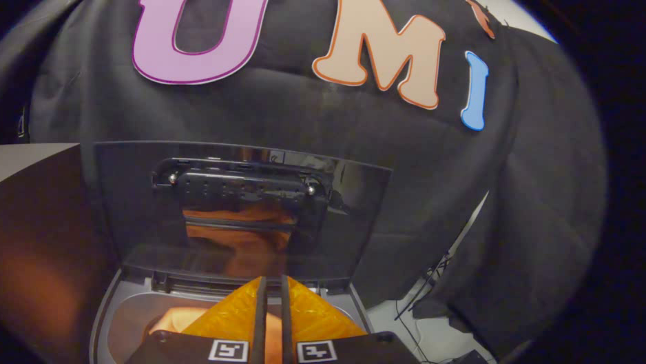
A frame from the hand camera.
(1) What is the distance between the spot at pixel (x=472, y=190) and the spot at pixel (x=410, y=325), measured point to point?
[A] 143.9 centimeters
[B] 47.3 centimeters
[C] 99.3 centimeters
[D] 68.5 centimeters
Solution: C
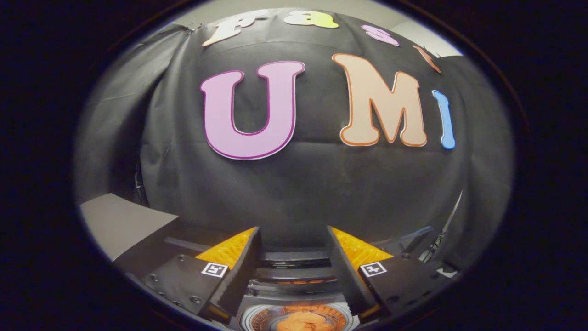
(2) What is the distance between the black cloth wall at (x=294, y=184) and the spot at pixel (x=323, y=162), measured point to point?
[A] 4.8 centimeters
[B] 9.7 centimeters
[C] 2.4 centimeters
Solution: B
